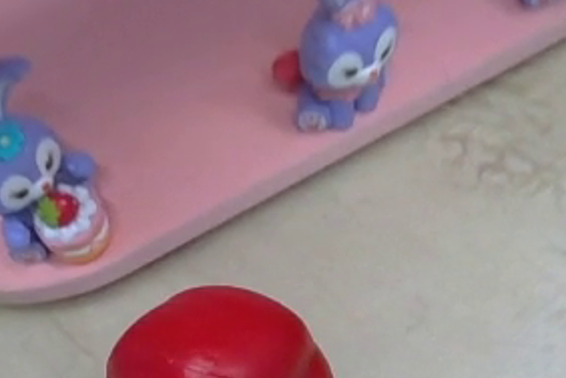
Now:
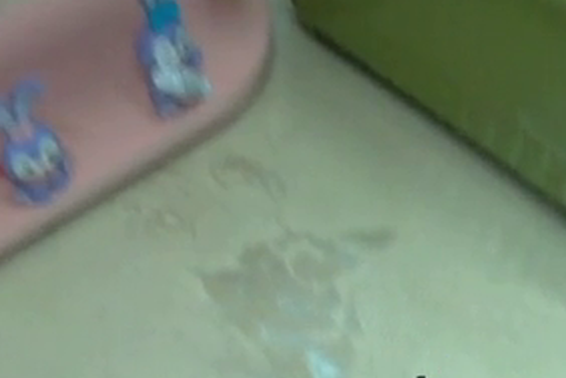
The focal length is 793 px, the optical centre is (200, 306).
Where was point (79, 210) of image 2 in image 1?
[374, 138]
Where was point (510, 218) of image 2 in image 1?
out of view
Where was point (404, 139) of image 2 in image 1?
out of view
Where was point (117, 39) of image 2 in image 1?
out of view
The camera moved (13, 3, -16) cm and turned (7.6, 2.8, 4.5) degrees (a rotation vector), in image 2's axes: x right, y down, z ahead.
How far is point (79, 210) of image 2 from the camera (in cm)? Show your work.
Same point in image 1: (374, 138)
Lens distortion: small
With the camera's turn undone = (374, 138) rotated by (-7.6, -2.8, -4.5) degrees = (322, 235)
Parallax in x = 322 - 79 = 243 px
Pixels from centre = 322 - 200 = 122 px
Depth = (focal length * move right - pixels from centre * move ahead) / parallax = (793 * 13 - 122 * (-16)) / 243 = (10309 - (-1952)) / 243 = 12261 / 243 = 50.5 cm
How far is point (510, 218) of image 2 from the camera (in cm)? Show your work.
Same point in image 1: out of view, so can't triangulate
Depth by eye ~ 46.0 cm
